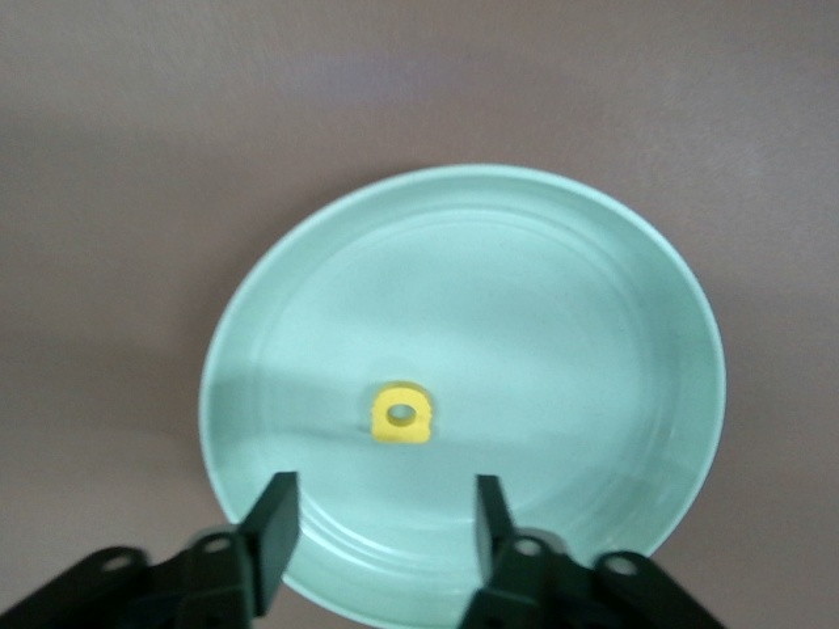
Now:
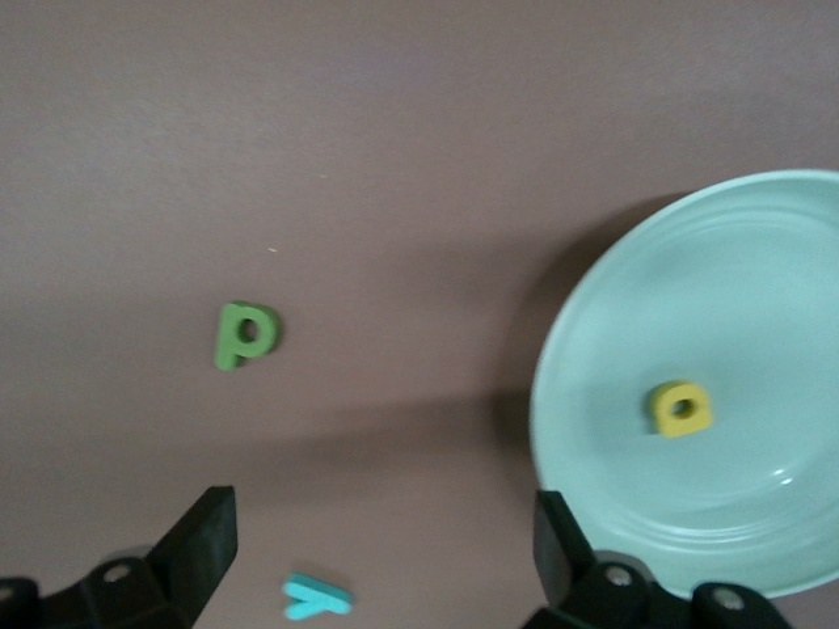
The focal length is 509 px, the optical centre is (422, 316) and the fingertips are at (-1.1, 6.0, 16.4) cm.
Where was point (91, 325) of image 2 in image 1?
out of view
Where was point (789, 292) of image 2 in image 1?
[555, 325]
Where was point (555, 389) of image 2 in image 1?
[250, 361]
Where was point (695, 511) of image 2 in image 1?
[395, 528]
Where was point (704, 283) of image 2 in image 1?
[466, 283]
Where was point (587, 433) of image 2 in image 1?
[290, 409]
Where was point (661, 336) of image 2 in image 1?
[403, 326]
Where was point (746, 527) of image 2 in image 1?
[439, 558]
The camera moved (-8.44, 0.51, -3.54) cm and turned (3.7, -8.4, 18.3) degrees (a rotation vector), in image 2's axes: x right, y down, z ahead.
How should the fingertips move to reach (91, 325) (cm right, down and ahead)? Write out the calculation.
Match in image 1: out of view, so can't triangulate
Estimated depth ≈ 23.4 cm
Right of the camera ≈ -15.4 cm
Down from the camera ≈ 0.4 cm
Offset = (right, down, depth) - fingertips = (-15.4, 0.4, 23.4) - (-1.1, 6.0, 16.4) = (-14.3, -5.6, 7.0) cm
Is that point where the fingertips would close? no
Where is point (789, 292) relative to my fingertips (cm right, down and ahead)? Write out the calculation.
Match in image 1: (555, 325)
Lens distortion: small
Corrected for the turn = (555, 325) rotated by (-3.7, 8.4, -18.3) degrees = (639, 302)
Disparity in x = 639 - 789 = -150 px
Pixels from centre = 639 - 422 = 217 px
Depth = (focal length * move right - pixels from centre * move ahead) / disparity = (509 * (-8.44) - 217 * (-3.54)) / (-150) = (-4295.96 - (-768.18)) / (-150) = -3527.78 / (-150) = 23.5 cm
Right of the camera ≈ 17.2 cm
Down from the camera ≈ -1.1 cm
Offset = (right, down, depth) - fingertips = (17.2, -1.1, 23.5) - (-1.1, 6.0, 16.4) = (18.3, -7.1, 7.1) cm
Is that point where the fingertips would close? no
